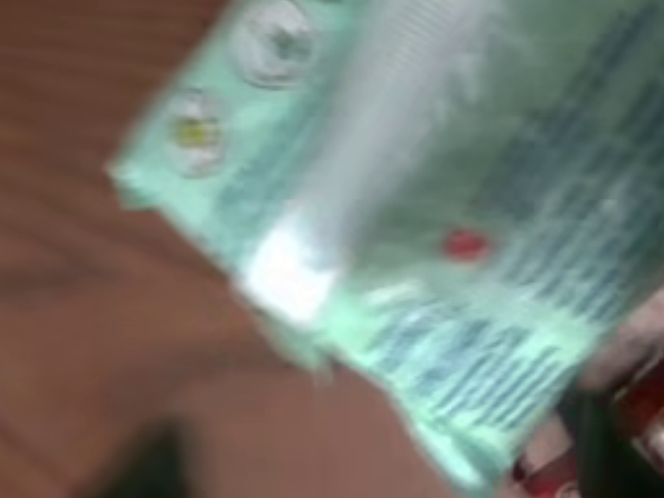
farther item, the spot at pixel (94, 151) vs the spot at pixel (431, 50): spot at pixel (94, 151)
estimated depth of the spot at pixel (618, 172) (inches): 3.7
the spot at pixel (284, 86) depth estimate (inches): 4.3
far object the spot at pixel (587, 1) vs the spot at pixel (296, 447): spot at pixel (296, 447)
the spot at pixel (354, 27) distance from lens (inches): 3.8
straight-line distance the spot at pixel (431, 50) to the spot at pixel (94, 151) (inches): 4.3
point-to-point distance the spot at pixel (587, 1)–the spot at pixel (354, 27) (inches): 1.1
